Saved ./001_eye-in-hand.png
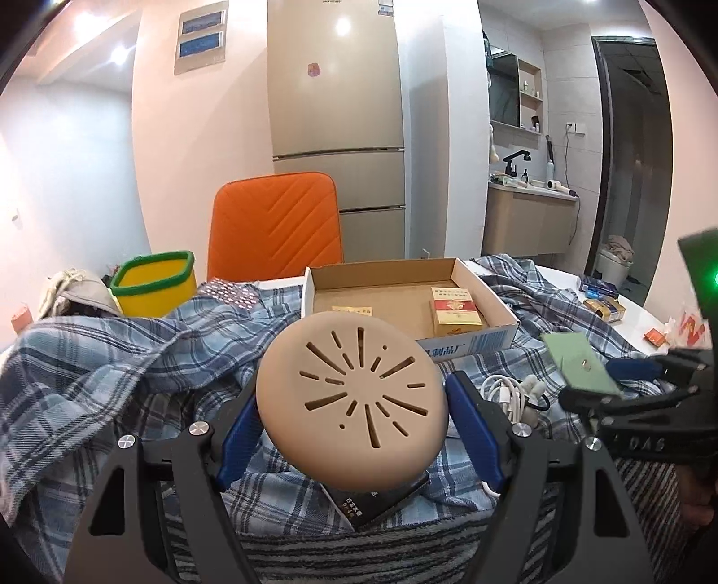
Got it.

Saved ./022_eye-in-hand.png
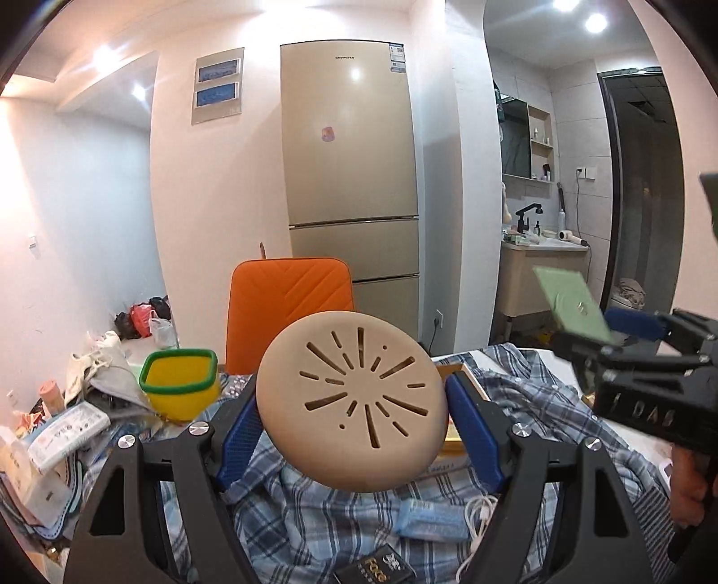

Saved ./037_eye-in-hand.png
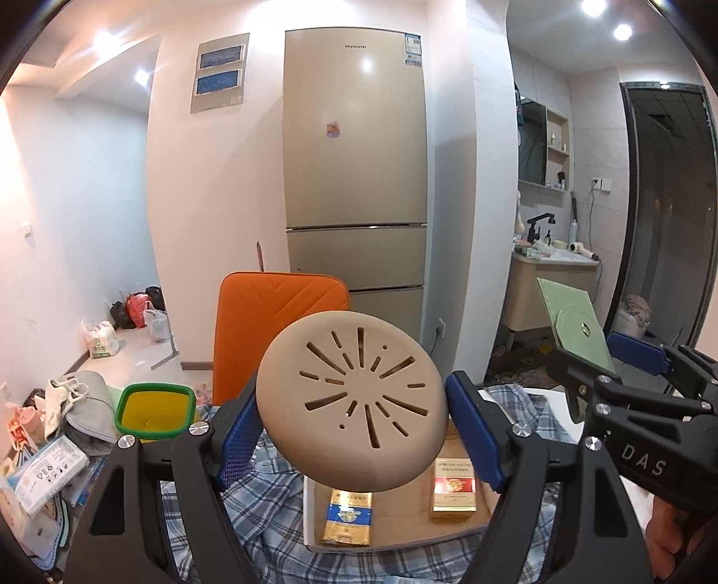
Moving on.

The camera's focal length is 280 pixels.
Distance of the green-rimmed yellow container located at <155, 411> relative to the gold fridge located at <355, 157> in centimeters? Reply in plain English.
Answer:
Straight line: 91.4 centimeters.
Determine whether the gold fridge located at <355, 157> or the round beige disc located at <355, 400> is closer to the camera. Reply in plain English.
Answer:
The round beige disc is closest.
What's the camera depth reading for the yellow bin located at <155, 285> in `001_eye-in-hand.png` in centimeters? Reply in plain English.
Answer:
Depth: 29.9 centimeters.
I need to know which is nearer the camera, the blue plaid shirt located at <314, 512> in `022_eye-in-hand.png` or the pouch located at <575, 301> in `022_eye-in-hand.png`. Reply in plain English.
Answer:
The closer one is the pouch.
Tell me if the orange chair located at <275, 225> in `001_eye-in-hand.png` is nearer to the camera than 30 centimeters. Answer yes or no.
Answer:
no
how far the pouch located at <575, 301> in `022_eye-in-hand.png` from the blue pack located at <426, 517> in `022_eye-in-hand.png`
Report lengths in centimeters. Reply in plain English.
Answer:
About 24.2 centimeters.
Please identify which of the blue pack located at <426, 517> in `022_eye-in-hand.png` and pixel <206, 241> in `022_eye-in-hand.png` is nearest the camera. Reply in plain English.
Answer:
Should be the blue pack located at <426, 517> in `022_eye-in-hand.png`.
